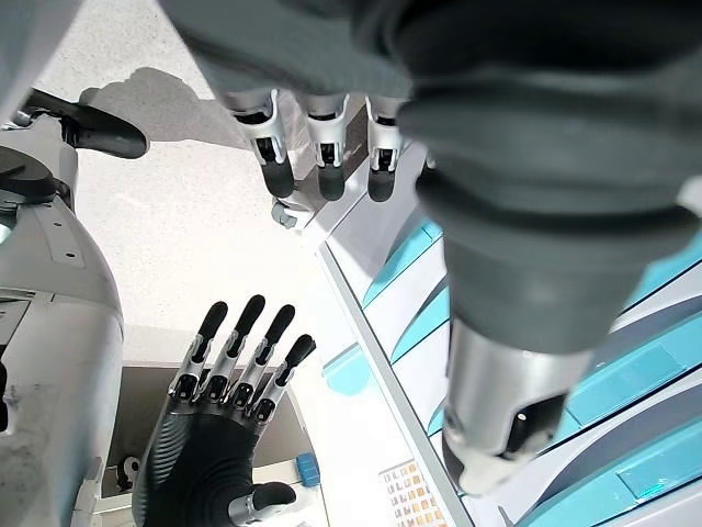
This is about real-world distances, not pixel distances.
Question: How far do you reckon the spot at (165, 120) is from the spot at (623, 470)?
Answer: About 88.8 cm apart.

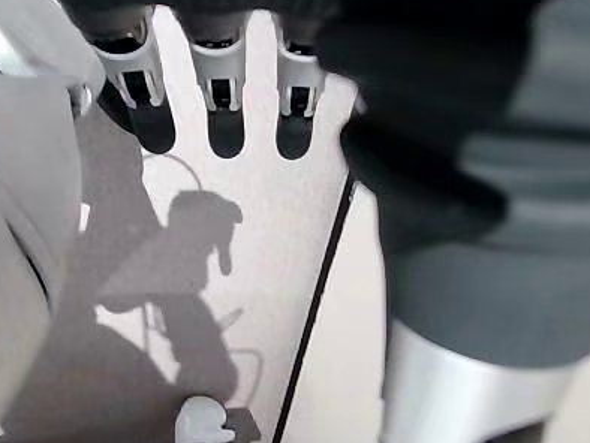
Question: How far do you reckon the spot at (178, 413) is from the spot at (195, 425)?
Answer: About 5.8 cm apart.

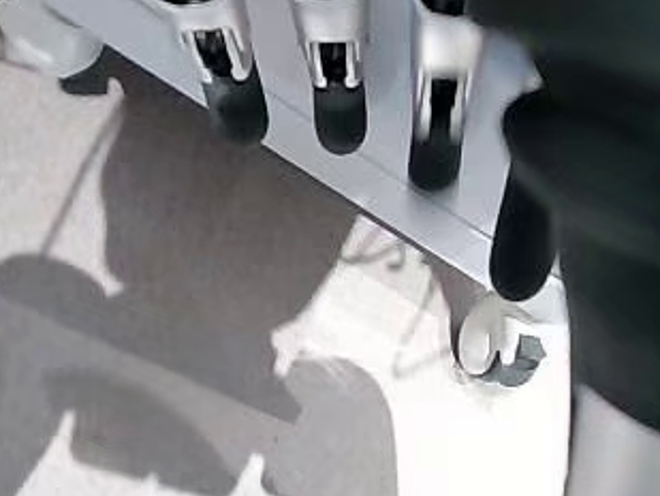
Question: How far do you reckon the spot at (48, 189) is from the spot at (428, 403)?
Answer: About 49.2 cm apart.

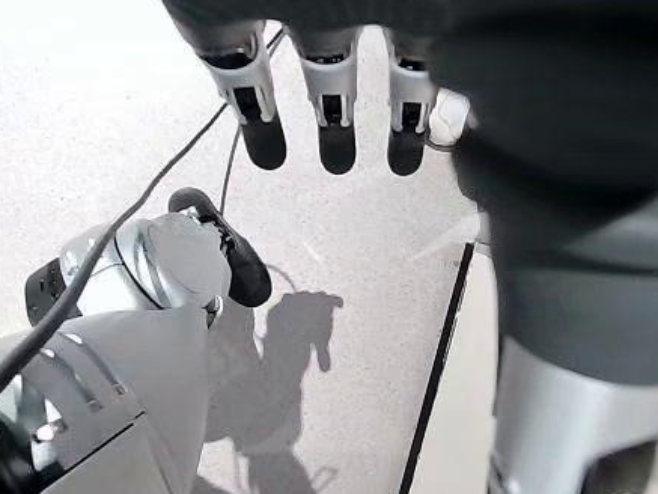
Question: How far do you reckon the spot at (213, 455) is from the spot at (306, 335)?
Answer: About 25.4 cm apart.

